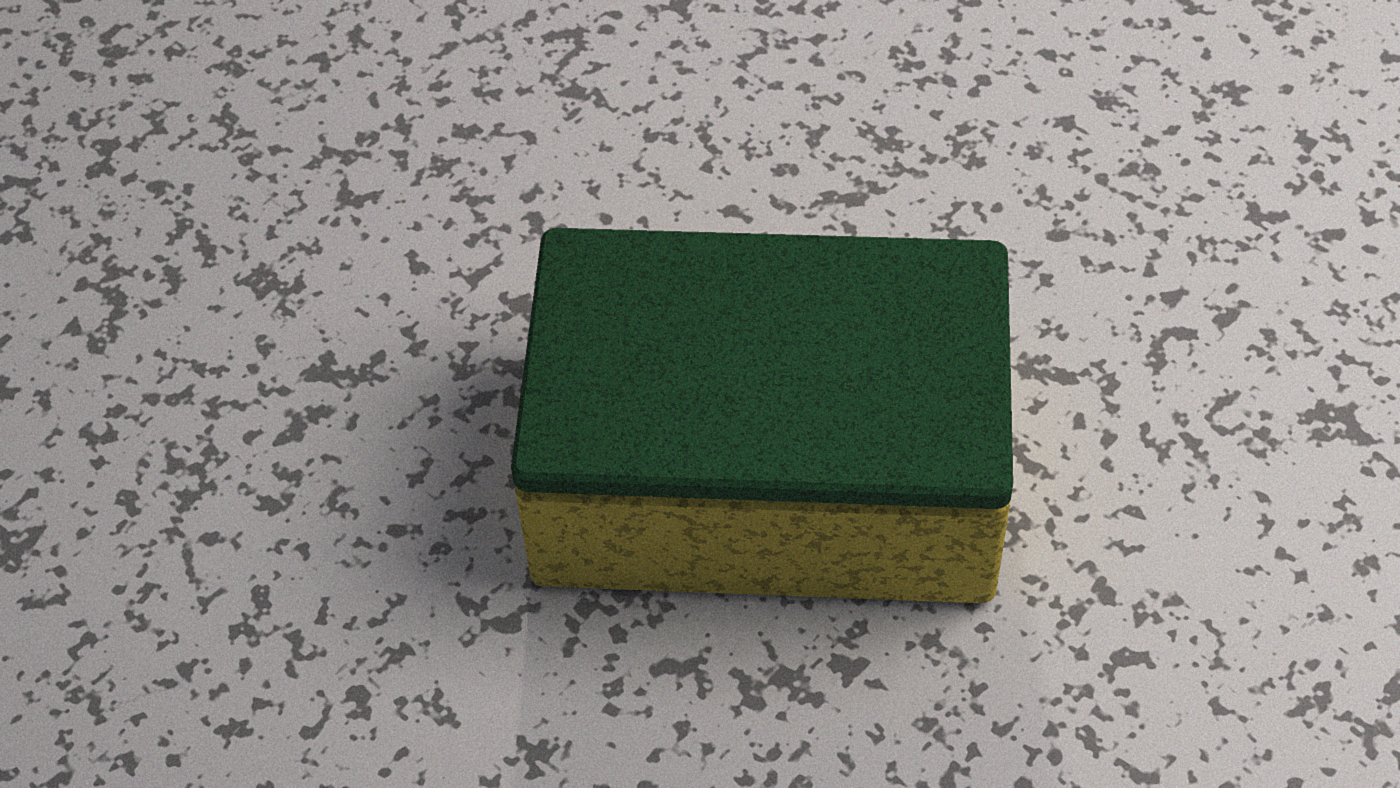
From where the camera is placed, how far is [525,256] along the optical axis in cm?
47.2

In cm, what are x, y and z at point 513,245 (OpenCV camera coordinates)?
(-4.0, -3.1, 47.4)

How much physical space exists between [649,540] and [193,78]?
0.569 ft

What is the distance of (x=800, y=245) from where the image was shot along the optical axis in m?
0.420

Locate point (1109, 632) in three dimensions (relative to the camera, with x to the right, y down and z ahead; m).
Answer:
(0.076, 0.044, 0.416)

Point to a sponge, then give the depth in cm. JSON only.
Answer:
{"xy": [767, 415], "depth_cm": 39.8}

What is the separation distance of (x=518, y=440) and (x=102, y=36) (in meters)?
0.181

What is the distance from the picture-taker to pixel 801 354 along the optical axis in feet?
1.331

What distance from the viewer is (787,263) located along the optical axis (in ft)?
1.371

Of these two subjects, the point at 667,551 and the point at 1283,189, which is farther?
the point at 1283,189

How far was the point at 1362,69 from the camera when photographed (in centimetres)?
49.6

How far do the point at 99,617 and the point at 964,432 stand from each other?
16.7 cm

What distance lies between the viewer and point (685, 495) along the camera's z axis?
394 millimetres

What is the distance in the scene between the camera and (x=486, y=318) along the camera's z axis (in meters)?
0.463

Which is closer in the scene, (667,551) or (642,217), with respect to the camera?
(667,551)

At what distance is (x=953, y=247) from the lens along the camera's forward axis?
419 mm

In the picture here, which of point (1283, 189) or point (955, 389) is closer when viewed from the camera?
point (955, 389)
